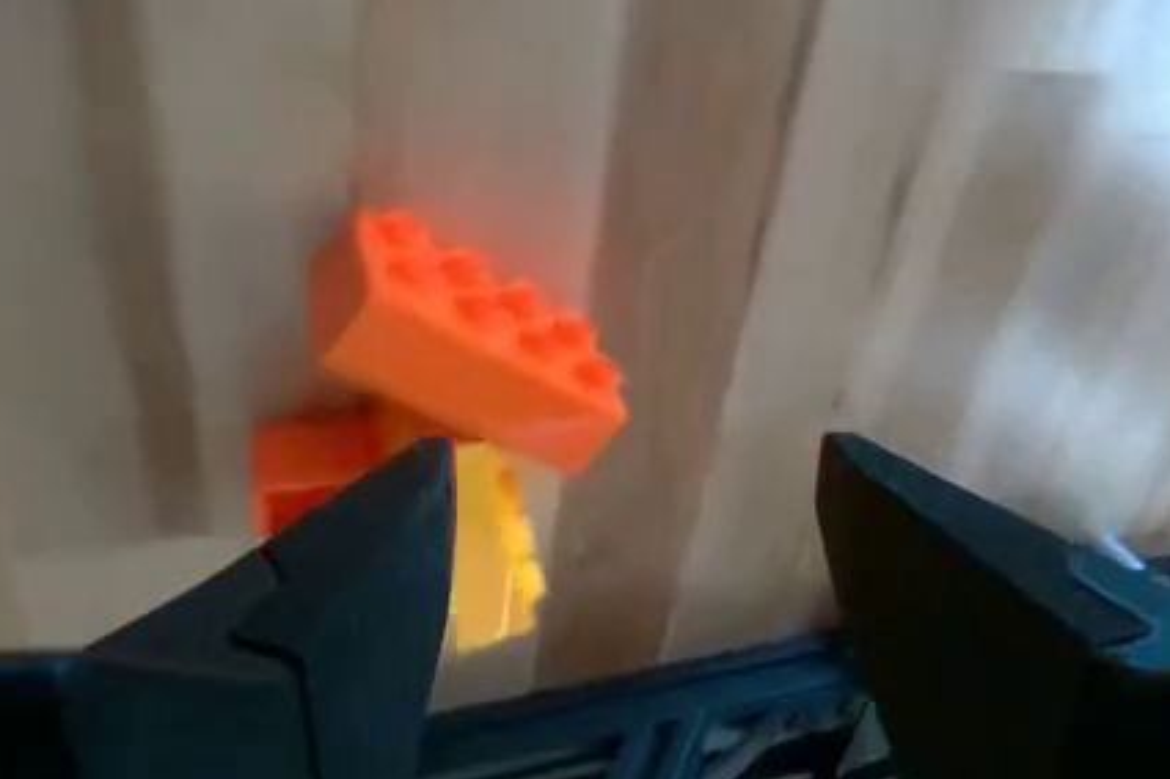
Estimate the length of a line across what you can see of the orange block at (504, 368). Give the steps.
True size: about 7.0 cm
Opposite edges: (313, 262), (616, 431)
Size in pixels = sqrt((616 - 313)^2 + (431 - 262)^2) = 347 px
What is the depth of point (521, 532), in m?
0.202
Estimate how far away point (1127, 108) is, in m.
0.228
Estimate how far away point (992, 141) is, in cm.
22.0
